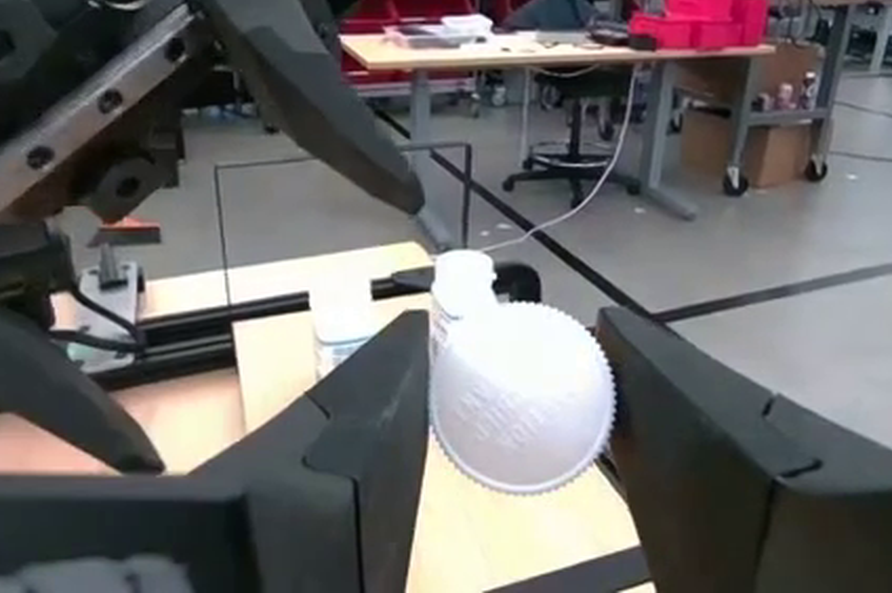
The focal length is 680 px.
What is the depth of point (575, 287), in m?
2.495
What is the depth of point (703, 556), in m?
0.070
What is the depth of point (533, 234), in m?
2.937
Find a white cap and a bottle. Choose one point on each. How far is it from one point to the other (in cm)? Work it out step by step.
White cap: at (522, 385), depth ≈ 9.2 cm
Bottle: at (346, 326), depth ≈ 42.9 cm
Difference across the image ≈ 8.6 cm
Depth difference = 42.9 - 9.2 = 33.7 cm
Distance = √(difference across the image² + depth difference²) = √(8.6² + 33.7²) = 34.8 cm
